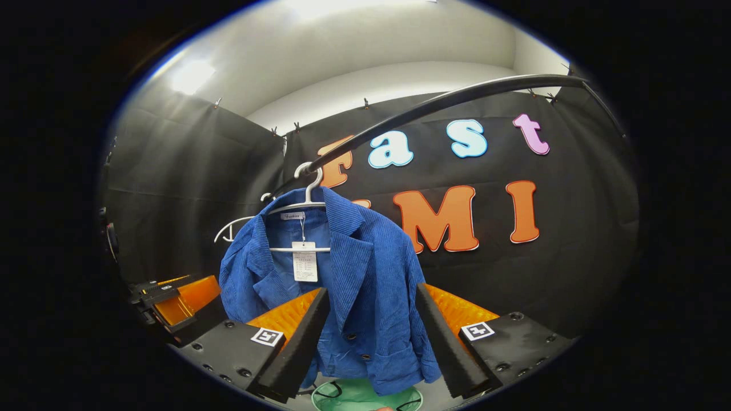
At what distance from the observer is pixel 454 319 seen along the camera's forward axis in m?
0.09

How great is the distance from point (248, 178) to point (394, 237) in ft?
3.41

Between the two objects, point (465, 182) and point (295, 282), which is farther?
point (465, 182)

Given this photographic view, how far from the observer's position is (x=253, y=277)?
1.059 ft

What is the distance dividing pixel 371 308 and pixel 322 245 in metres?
0.19

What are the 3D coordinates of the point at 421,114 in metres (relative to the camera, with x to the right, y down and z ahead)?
(0.066, -0.135, 0.192)

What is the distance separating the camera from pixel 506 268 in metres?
0.63

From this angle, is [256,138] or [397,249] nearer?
[397,249]

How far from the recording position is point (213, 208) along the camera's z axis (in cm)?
74.1

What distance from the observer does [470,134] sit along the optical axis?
786mm

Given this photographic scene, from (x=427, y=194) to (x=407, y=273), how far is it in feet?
1.89

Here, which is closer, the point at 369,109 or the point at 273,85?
the point at 369,109

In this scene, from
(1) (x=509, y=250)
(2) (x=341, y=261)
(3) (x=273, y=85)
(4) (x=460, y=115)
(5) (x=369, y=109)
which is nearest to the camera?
(2) (x=341, y=261)

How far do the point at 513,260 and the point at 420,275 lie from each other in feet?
2.15

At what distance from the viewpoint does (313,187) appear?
15.08 inches

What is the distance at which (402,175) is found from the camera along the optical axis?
89.0cm

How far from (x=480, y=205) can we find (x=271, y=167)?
129.6 centimetres

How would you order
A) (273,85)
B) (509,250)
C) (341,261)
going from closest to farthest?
(341,261)
(509,250)
(273,85)

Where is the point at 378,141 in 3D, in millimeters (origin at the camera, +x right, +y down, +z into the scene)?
(58, -446, 980)

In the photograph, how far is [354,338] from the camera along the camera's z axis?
1.144 feet

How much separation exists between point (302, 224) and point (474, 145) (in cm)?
89.3

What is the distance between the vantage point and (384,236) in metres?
0.35

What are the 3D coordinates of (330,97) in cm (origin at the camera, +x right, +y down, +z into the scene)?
(-39.0, -131.3, 153.0)
